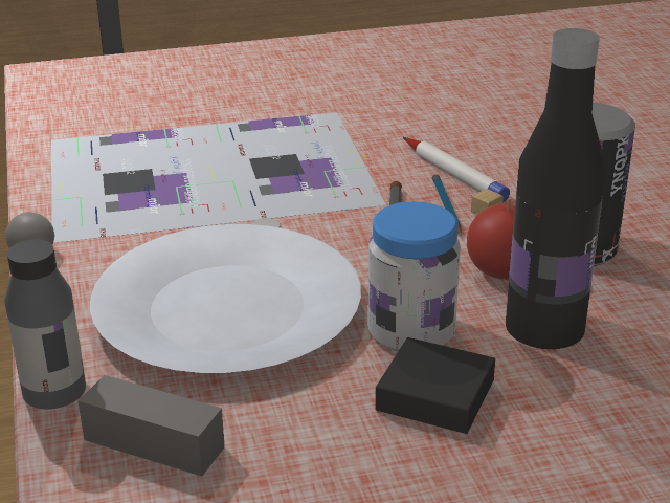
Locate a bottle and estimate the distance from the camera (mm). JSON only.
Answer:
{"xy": [558, 203], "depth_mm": 771}

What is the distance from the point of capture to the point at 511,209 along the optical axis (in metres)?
0.90

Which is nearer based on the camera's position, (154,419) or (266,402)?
(154,419)

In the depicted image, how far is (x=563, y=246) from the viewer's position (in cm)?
78.7

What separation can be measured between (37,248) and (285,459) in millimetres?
213

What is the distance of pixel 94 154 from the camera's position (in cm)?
111.7

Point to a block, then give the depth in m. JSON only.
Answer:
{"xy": [485, 200], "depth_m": 0.994}

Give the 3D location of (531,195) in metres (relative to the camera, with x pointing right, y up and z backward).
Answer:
(0.136, 0.039, -0.779)

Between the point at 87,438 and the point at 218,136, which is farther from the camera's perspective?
the point at 218,136

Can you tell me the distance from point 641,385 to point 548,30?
715 millimetres

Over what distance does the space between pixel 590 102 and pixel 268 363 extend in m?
0.28

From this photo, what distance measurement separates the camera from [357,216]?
3.303ft

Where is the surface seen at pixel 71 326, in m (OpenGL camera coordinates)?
(-0.178, -0.051, -0.761)

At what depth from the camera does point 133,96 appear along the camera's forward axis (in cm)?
124.0

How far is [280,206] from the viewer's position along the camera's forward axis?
3.354 feet

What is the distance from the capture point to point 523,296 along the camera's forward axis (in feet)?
2.69

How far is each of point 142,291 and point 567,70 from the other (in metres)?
0.37

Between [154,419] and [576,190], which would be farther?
[576,190]

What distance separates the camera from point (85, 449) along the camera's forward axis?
0.74 metres
